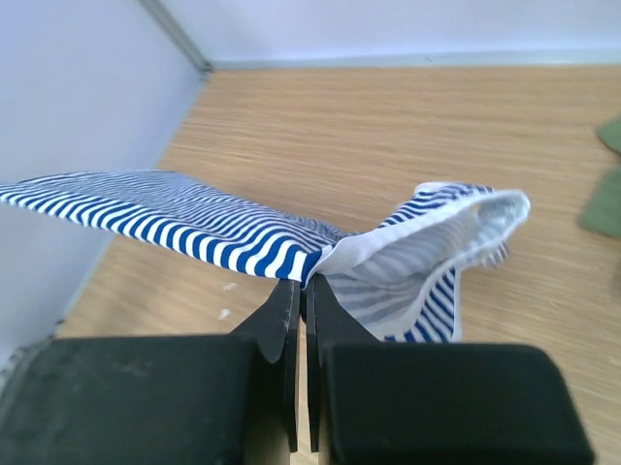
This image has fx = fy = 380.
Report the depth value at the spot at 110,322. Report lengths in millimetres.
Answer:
Around 651 mm
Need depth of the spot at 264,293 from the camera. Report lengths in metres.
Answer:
Around 0.545 m
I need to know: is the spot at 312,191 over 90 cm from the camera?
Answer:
No
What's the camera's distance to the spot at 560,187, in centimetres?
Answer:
Around 43.6 cm
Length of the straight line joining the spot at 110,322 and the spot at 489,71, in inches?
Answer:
Around 28.6 in
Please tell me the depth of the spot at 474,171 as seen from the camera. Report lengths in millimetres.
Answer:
Around 488 mm
